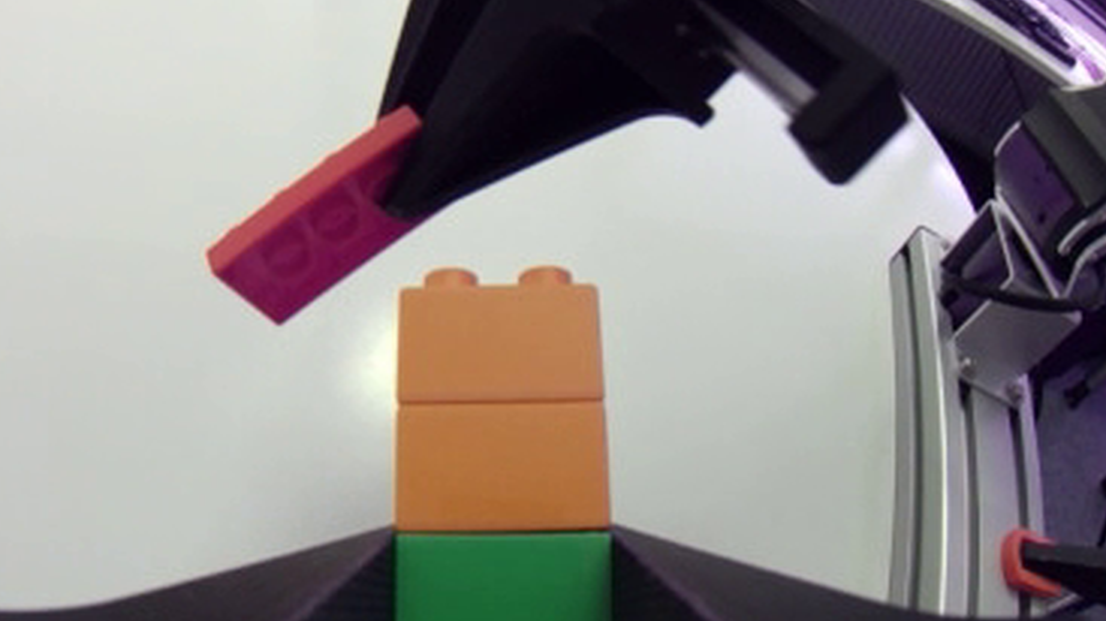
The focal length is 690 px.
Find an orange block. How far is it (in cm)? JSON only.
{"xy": [501, 459], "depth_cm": 10.2}
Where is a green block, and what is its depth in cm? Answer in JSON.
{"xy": [501, 592], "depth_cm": 9.7}
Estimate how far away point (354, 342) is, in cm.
29.3
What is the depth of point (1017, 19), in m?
0.904
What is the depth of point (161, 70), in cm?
38.0
